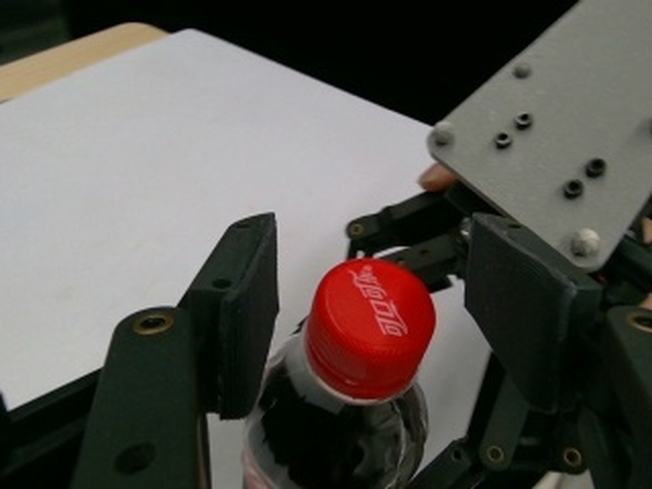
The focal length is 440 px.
**Question:** Give the range difference of the spot at pixel 379,178 relative to the spot at pixel 551,286.
**Answer:** about 36 centimeters

**Question:** What's the camera's distance to the spot at pixel 357,155?
**Answer:** about 46 centimeters

**Question:** Out of the spot at pixel 506,180 and the spot at pixel 31,221, which one is the farther away?
**Answer:** the spot at pixel 31,221

**Question:** How far is the spot at pixel 357,155 from the spot at pixel 82,292?
**Answer:** about 28 centimeters

**Question:** What's the camera depth reading for the spot at pixel 82,292?
**Answer:** about 31 centimeters

**Question:** How far back from the lens is the spot at pixel 188,259?
**Answer:** about 34 centimeters

